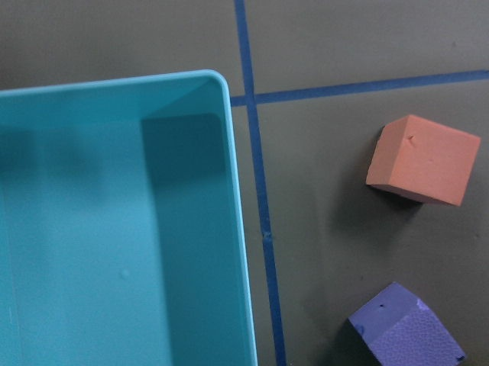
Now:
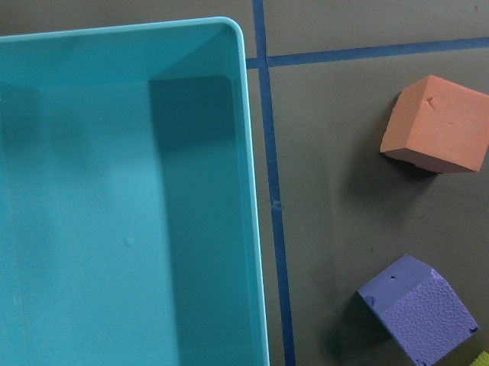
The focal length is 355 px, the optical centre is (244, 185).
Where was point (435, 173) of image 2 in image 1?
[421, 203]
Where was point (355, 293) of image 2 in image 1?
[346, 320]
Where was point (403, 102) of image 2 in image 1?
[386, 136]
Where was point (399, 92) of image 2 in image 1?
[383, 126]
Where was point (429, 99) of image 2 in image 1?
[410, 137]
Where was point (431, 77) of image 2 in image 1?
[410, 116]
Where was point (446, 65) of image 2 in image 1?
[427, 98]
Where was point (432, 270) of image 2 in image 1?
[419, 300]
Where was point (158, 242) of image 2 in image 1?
[153, 275]
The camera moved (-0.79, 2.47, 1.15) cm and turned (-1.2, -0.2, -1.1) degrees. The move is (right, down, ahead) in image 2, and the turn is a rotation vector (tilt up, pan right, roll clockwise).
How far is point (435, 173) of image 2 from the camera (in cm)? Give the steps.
Same point in image 1: (421, 203)
Lens distortion: small
Corrected for the turn = (421, 203) rotated by (1.2, 0.2, 1.1) degrees = (422, 199)
Shift in y = 199 - 173 = 26 px
Pixels from centre = 199 - 185 = 14 px
Depth = (focal length * move down - pixels from centre * move ahead) / shift = (355 * 2.47 - 14 * 1.15) / 26 = (876.85 - 16.1) / 26 = 860.75 / 26 = 33.1 cm
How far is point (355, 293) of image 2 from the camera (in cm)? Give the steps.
Same point in image 1: (346, 320)
Lens distortion: small
Corrected for the turn = (346, 320) rotated by (1.2, 0.2, 1.1) degrees = (344, 314)
Shift in y = 314 - 293 = 21 px
Pixels from centre = 314 - 185 = 129 px
Depth = (focal length * move down - pixels from centre * move ahead) / shift = (355 * 2.47 - 129 * 1.15) / 21 = (876.85 - 148.35) / 21 = 728.5 / 21 = 34.7 cm
